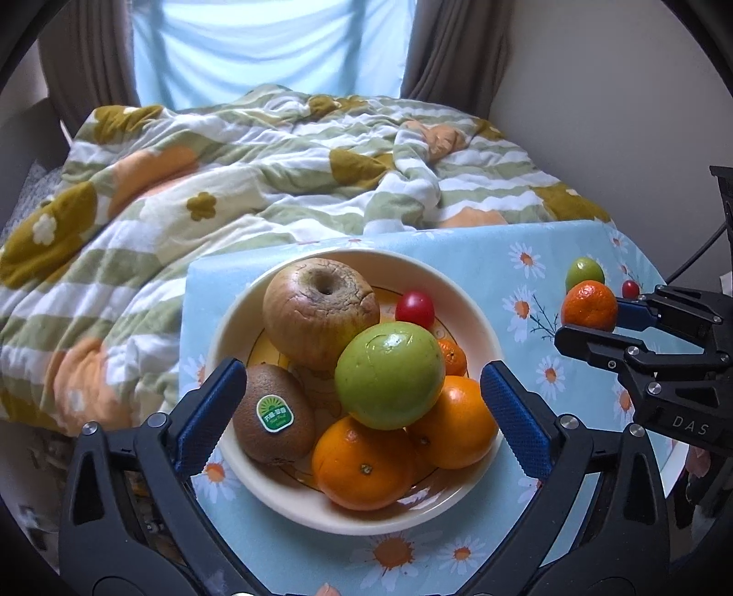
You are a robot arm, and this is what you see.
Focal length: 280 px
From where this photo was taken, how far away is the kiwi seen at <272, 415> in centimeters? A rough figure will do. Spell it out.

thirteen centimetres

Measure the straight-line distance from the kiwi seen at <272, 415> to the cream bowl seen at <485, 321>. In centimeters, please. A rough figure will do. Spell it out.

sixteen centimetres

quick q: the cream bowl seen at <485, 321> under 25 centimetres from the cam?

yes

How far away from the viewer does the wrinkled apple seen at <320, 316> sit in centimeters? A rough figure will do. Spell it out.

fifteen centimetres

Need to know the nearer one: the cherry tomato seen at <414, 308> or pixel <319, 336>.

pixel <319, 336>

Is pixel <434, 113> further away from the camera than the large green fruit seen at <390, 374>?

yes

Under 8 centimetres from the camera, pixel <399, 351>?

no

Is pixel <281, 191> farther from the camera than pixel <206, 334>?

yes

